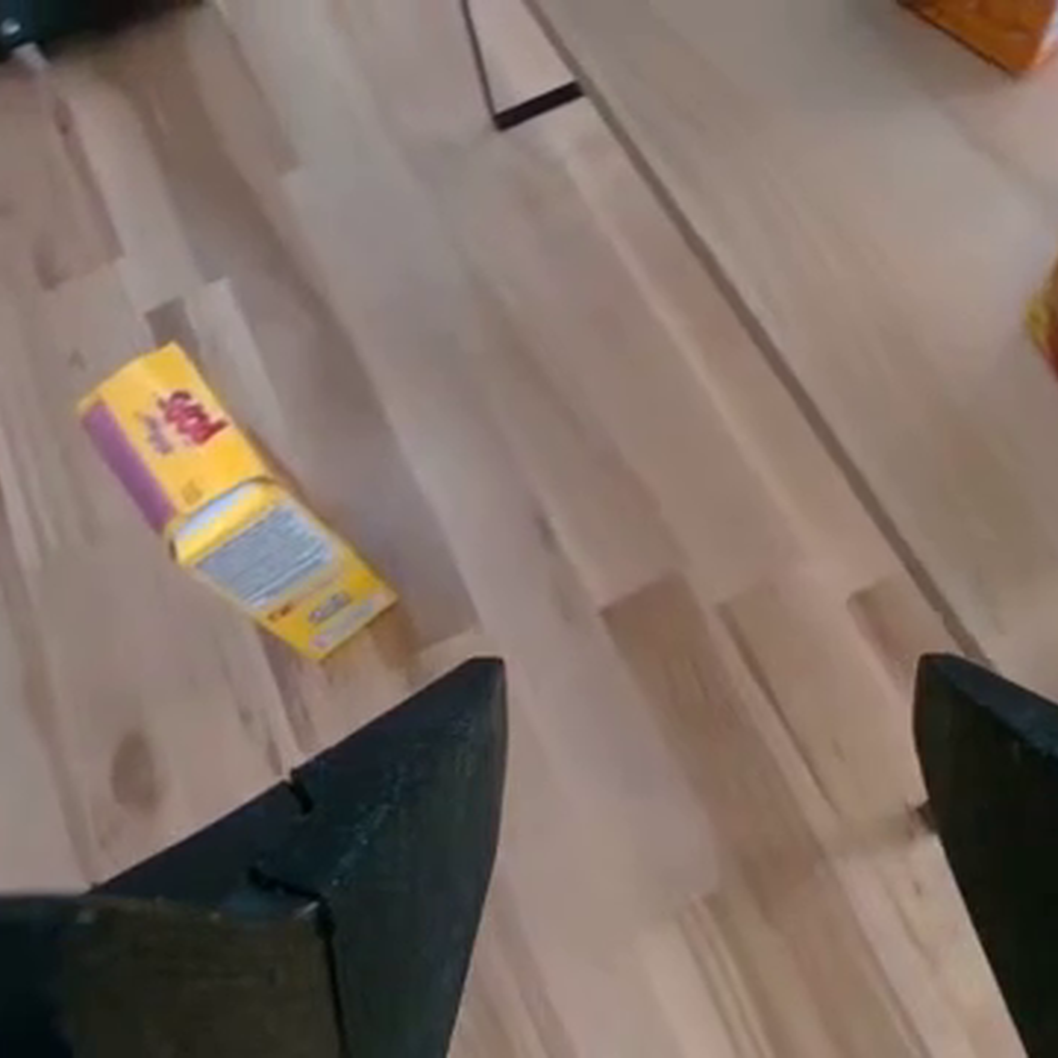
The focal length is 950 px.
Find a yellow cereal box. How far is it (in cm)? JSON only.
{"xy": [251, 542], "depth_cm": 30.1}
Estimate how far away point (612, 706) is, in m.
0.38
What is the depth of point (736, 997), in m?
0.34
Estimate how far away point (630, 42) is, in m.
0.32
